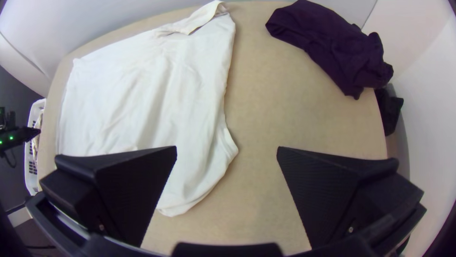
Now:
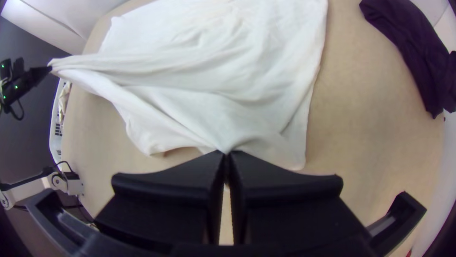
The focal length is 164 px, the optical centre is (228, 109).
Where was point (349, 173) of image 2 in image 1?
[265, 161]
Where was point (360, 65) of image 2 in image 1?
[263, 75]
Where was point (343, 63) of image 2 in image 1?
[246, 77]
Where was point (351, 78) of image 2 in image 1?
[253, 87]
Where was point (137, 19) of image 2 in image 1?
[94, 62]
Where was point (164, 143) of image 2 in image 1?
hidden
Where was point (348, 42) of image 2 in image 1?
[252, 59]
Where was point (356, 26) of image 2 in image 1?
[261, 44]
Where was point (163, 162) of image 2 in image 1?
hidden
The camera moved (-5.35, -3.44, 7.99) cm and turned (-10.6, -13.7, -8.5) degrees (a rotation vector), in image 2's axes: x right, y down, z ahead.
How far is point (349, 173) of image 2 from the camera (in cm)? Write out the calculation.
In image 1: (265, 161)
Lens distortion: too large to triangulate
Estimated depth ~ 15.9 cm
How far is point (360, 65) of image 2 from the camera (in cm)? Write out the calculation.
In image 1: (263, 75)
Lens distortion: too large to triangulate
Estimated depth ~ 18.0 cm
